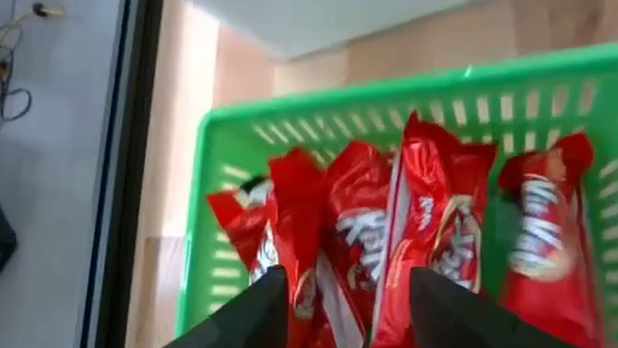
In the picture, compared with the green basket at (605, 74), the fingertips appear lower.
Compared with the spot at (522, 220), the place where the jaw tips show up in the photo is lower.
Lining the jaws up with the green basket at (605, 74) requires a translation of 2.5 in right and 2.1 in up.
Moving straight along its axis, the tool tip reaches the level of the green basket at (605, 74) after 0.4 in.
